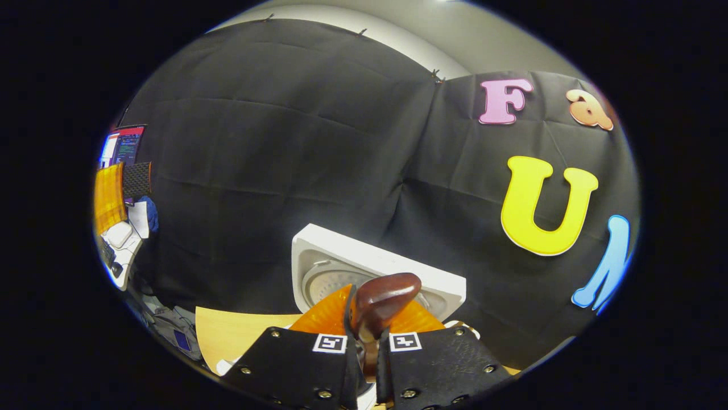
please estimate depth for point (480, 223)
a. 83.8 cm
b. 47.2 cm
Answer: b
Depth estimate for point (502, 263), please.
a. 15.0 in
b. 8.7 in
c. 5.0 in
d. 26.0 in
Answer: a
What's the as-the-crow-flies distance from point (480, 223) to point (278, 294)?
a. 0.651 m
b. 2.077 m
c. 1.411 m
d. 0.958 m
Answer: d
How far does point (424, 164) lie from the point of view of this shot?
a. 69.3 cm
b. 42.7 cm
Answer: a
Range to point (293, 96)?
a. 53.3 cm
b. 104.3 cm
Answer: a
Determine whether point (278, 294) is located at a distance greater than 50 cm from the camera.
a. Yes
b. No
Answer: a
